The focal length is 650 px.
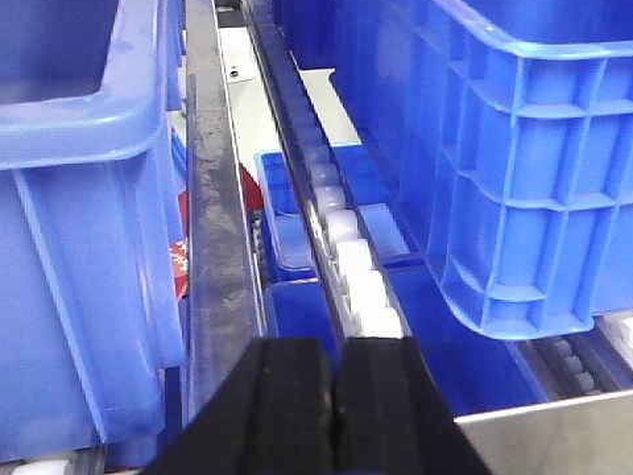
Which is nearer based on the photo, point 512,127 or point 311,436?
point 311,436

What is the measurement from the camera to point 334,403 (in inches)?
3.75

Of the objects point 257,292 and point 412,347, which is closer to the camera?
point 412,347

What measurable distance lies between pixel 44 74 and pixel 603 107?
1.757 feet

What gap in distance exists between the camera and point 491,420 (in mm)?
290

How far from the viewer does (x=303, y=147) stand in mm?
546

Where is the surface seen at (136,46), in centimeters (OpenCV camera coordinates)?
(-6.7, -7.1, 24.0)

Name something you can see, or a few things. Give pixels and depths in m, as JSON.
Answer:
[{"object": "roller track", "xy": [350, 250], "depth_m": 0.412}]

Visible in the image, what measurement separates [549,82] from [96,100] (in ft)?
0.60

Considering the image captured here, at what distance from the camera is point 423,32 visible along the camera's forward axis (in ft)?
1.23

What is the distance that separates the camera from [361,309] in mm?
365

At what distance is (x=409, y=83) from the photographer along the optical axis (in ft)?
1.36

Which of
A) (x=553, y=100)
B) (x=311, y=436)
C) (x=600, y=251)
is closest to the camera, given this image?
(x=311, y=436)

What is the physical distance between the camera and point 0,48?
61.3 centimetres

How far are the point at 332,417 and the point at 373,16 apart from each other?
44.6 cm

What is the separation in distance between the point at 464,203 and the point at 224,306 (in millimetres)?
139

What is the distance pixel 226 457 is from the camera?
80 millimetres

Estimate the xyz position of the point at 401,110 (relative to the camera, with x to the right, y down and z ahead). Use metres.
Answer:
(0.059, -0.088, 0.446)
